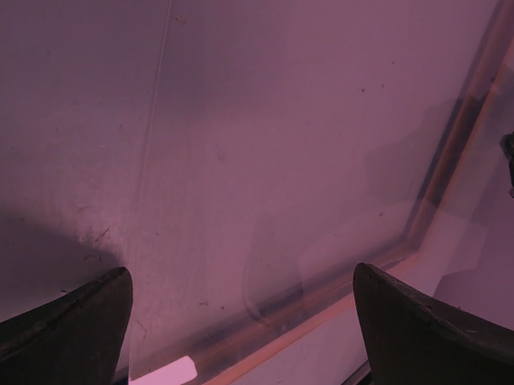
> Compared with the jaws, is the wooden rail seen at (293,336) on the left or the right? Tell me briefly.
Easy: right.
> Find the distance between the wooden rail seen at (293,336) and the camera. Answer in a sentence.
It's 25.0 centimetres away.
